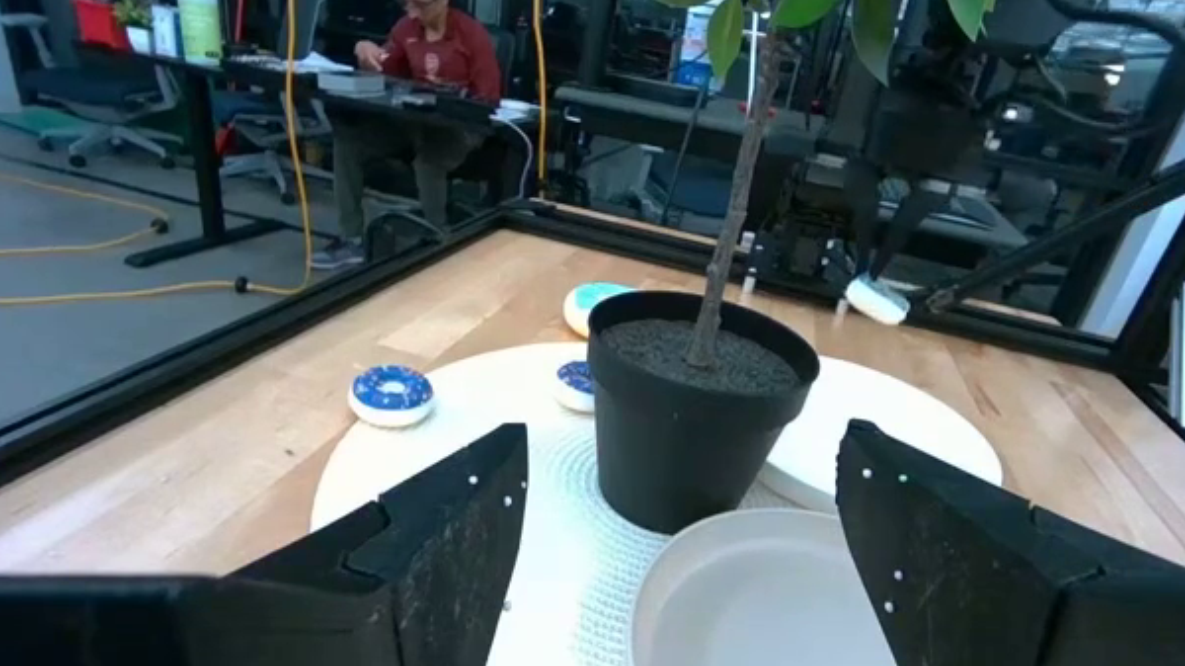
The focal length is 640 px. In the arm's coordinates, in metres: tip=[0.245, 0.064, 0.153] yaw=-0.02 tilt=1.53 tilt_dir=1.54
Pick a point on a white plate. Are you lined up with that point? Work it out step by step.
White plate: pixel (751, 615)
Going straight down, the gripper lands: below the picture
Offset right in the picture: about 0.076 m
Offset up in the picture: about 0.132 m
Picture right, in the arm's axes = (cos(yaw), sin(yaw)) = (cos(-0.02), sin(-0.02)) = (1.000, -0.020)
Picture up, in the arm's axes = (-sin(yaw), cos(yaw)) = (0.020, 1.000)
Move = offset right * picture right + offset up * picture up = 0.076 * (1.000, -0.020) + 0.132 * (0.020, 1.000) = (0.079, 0.130) m
Goal = tip + move = (0.245, 0.064) + (0.079, 0.130) = (0.324, 0.194) m
Distance to move = sqrt(0.079^2 + 0.130^2) = 0.152 m
Lined up (within 0.02 m)? 0.152 >= 0.02, so no
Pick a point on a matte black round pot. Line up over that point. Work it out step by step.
Matte black round pot: pixel (686, 435)
Going straight down, the gripper lands: below the picture
Offset right in the picture: about 0.034 m
Offset up in the picture: about 0.168 m
Picture right, in the arm's axes = (cos(yaw), sin(yaw)) = (cos(-0.02), sin(-0.02)) = (1.000, -0.020)
Picture up, in the arm's axes = (-sin(yaw), cos(yaw)) = (0.020, 1.000)
Move = offset right * picture right + offset up * picture up = 0.034 * (1.000, -0.020) + 0.168 * (0.020, 1.000) = (0.037, 0.167) m
Goal = tip + move = (0.245, 0.064) + (0.037, 0.167) = (0.282, 0.231) m
Distance to move = sqrt(0.037^2 + 0.167^2) = 0.171 m
Lined up to begin with (within 0.02 m)? 0.171 >= 0.02, so no
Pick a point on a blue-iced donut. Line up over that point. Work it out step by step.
Blue-iced donut: pixel (392, 392)
Going straight down, the gripper lands: below the picture
Offset right in the picture: about -0.131 m
Offset up in the picture: about 0.252 m
Picture right, in the arm's axes = (cos(yaw), sin(yaw)) = (cos(-0.02), sin(-0.02)) = (1.000, -0.020)
Picture up, in the arm's axes = (-sin(yaw), cos(yaw)) = (0.020, 1.000)
Move = offset right * picture right + offset up * picture up = -0.131 * (1.000, -0.020) + 0.252 * (0.020, 1.000) = (-0.126, 0.255) m
Goal = tip + move = (0.245, 0.064) + (-0.126, 0.255) = (0.119, 0.319) m
Distance to move = sqrt((-0.126)^2 + 0.255^2) = 0.284 m
Lined up to begin with (within 0.02 m)? 0.284 >= 0.02, so no
